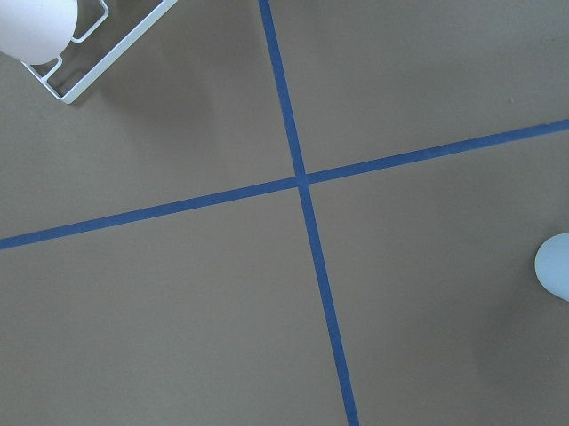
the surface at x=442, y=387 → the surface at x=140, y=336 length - 28.6 cm
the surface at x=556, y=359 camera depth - 37.9 cm
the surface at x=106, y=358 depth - 39.2 cm
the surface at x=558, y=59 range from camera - 38.5 cm
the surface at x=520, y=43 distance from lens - 38.6 cm
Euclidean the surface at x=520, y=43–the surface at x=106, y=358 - 49.1 cm
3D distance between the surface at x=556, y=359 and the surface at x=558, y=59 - 28.0 cm
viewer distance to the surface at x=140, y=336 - 39.2 cm
